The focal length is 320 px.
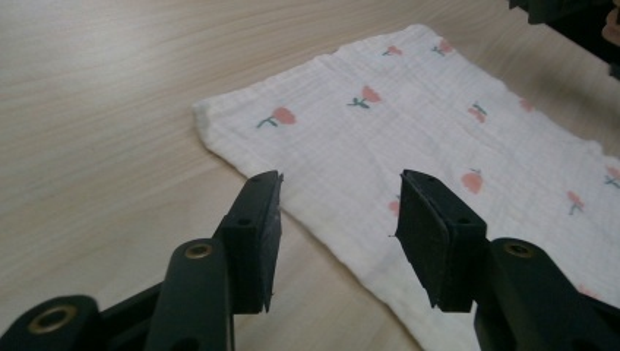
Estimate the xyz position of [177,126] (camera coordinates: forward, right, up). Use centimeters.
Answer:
(18.3, -7.7, 2.9)

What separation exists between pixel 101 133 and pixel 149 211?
0.054 metres

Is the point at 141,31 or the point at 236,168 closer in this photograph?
the point at 236,168

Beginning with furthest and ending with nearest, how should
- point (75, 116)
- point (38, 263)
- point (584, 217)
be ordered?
point (584, 217) > point (75, 116) > point (38, 263)

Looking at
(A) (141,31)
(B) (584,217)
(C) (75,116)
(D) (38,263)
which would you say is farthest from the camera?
(B) (584,217)

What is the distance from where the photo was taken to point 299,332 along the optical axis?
14.2 cm

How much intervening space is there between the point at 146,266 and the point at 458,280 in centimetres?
12.6

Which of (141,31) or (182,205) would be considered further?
(141,31)

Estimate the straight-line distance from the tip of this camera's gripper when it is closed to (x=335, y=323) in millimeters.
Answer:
71

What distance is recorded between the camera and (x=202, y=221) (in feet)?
0.515

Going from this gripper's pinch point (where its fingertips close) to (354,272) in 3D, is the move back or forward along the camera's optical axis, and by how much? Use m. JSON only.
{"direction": "forward", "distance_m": 0.051}

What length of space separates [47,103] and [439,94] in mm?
280

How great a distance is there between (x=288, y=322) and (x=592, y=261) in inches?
8.60

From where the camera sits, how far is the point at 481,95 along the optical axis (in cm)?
30.0

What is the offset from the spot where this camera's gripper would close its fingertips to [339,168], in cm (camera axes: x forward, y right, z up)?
(8.7, 0.9, 1.2)

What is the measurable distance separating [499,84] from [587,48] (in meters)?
0.311

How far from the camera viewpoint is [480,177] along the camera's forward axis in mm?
232

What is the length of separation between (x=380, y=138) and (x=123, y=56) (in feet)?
0.587

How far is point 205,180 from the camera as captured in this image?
0.556 ft

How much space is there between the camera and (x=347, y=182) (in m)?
0.196

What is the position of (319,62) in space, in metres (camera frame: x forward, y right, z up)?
(0.256, 0.007, 0.092)

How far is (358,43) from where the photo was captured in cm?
28.9

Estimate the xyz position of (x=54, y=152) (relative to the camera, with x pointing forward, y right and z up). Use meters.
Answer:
(0.155, -0.126, 0.011)

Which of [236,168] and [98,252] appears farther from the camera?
[236,168]

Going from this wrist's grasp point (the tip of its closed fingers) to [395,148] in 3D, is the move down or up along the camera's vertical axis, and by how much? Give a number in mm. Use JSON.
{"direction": "up", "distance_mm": 27}

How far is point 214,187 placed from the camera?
16.9 centimetres

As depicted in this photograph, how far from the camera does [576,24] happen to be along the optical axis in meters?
0.490
